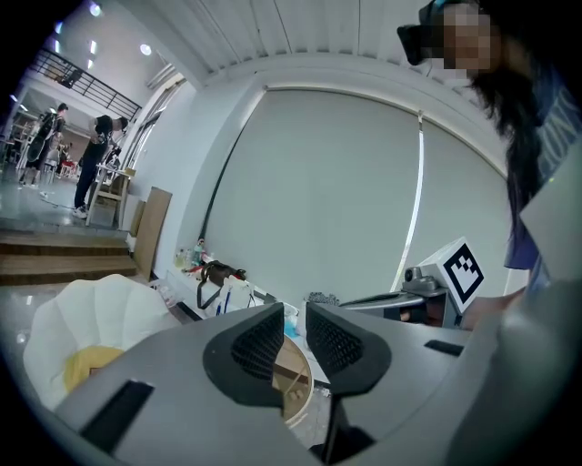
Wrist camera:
what is distance of point (239,180) to the camera
Measure in inches.
Answer:
Around 46.6 in
So which is further, point (295,330) or point (216,266)?
Answer:
Point (216,266)
Point (229,157) — depth, in inches?
Answer:
Around 49.1 in
Range to point (382,117), in inches?
Answer:
Around 34.6 in
How much distance lies between point (239,180) and point (216,266), point to point, in inches?
Answer:
Around 31.7 in
Give me the range from the camera to point (257,119). Measure in inches.
Answer:
Around 47.2 in
